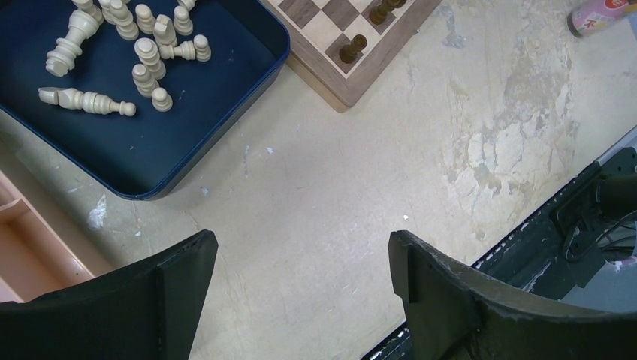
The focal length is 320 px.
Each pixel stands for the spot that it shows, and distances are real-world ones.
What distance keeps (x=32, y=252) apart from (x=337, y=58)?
295 millimetres

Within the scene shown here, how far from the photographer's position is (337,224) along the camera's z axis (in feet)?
1.087

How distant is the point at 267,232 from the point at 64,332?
9.77 inches

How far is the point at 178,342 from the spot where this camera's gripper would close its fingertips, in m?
0.064

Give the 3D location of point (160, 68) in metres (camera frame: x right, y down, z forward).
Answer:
(-0.138, -0.097, 0.272)

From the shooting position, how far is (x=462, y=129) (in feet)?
1.285

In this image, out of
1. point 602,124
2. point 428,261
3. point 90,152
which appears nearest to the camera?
point 428,261

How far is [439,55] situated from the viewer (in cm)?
38.7

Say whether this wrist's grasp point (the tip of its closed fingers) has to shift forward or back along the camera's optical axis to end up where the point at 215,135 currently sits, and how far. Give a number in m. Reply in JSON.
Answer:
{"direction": "forward", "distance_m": 0.109}

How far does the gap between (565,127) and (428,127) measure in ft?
0.773

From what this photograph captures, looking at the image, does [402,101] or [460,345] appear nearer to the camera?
[460,345]

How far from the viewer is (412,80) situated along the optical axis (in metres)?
0.372

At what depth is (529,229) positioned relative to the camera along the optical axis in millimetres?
415

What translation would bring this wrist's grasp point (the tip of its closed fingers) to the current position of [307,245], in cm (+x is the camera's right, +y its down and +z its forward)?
(-0.8, 3.7, 17.1)

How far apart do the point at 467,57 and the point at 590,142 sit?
0.796 ft

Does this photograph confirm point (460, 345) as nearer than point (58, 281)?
Yes

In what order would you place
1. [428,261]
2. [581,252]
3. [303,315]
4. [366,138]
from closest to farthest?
1. [428,261]
2. [303,315]
3. [366,138]
4. [581,252]

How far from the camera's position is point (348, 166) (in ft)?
1.112

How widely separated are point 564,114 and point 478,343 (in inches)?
20.09

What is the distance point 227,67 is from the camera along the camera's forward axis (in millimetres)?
302

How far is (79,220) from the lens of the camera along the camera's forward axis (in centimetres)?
25.8

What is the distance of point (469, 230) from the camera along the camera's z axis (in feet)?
1.267

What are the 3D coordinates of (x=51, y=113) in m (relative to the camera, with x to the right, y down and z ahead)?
(-0.216, -0.055, 0.254)

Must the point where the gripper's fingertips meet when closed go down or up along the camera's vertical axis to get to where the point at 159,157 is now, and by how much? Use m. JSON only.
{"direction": "up", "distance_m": 0.047}

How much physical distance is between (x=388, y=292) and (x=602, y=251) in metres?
0.337

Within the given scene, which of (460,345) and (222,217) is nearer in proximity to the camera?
(460,345)

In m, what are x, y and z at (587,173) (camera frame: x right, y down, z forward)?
(0.380, -0.014, 0.460)
